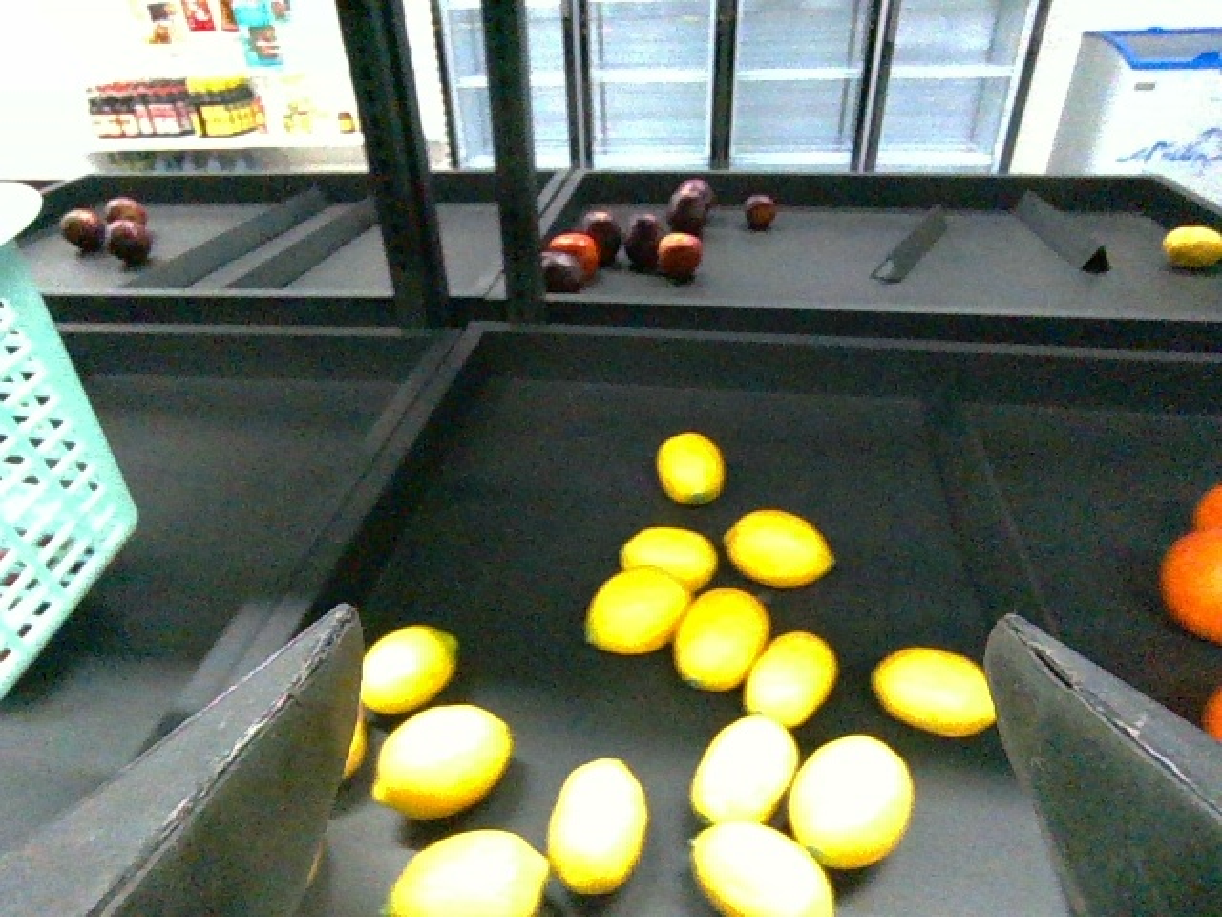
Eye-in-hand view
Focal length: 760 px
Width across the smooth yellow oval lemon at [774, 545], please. That'd be about 0.080 metres.
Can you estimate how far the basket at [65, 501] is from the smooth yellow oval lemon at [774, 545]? About 0.511 metres.
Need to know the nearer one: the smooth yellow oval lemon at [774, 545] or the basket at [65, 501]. the basket
